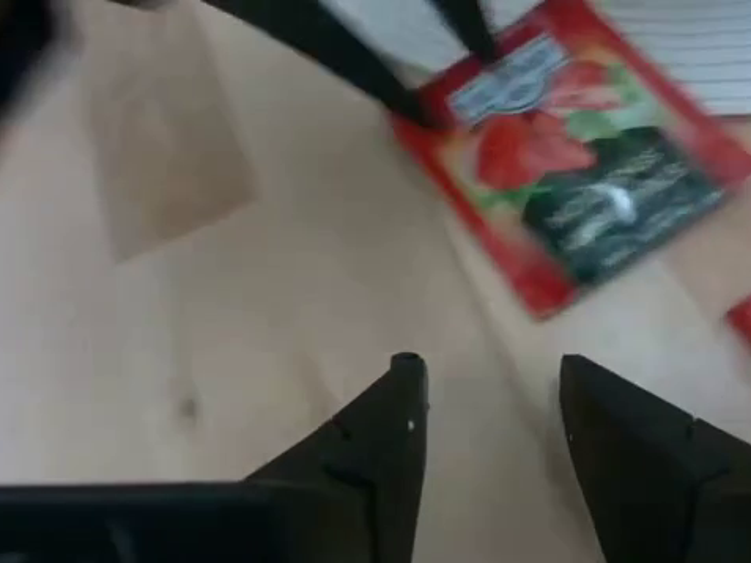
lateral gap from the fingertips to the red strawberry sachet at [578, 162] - 2.4 cm right
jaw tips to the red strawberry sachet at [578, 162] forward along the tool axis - 4.0 cm
